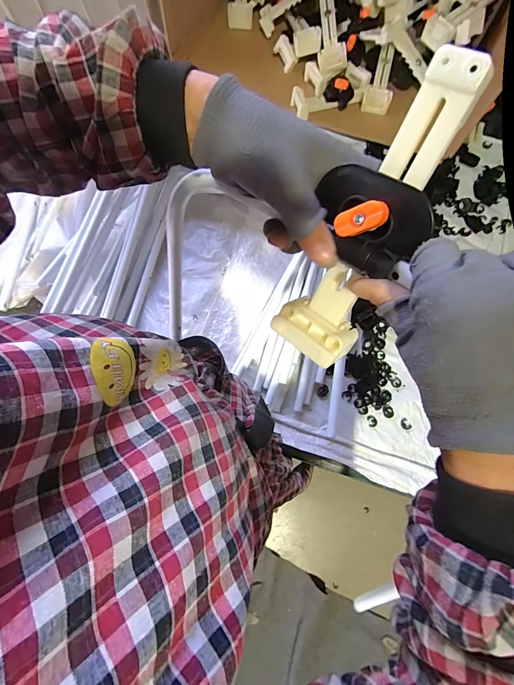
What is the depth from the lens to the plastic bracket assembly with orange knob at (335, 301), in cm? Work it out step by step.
Edge pixels: (485, 52), (301, 352)
True span across the view ≈ 23.3 cm
Span in the image = √((485 - 301)² + (352 - 52)²) = 352 px
Focal length ≈ 320 px
Distance = focal length × true span / span in the image = 320 × 23.3 / 352 = 21.2 cm
